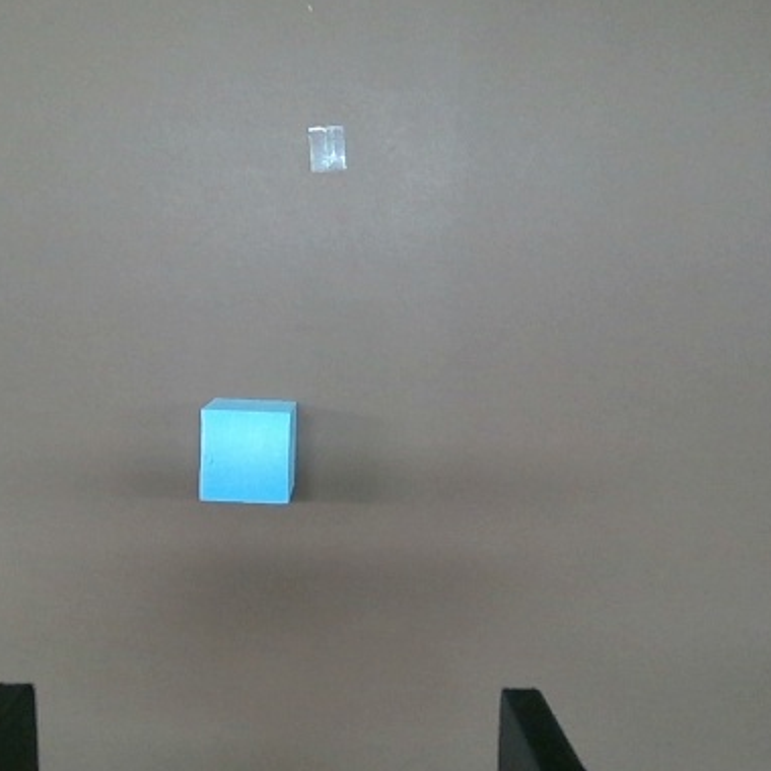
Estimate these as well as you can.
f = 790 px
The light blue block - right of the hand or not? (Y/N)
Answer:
N
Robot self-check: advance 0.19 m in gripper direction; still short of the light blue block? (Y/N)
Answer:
Y
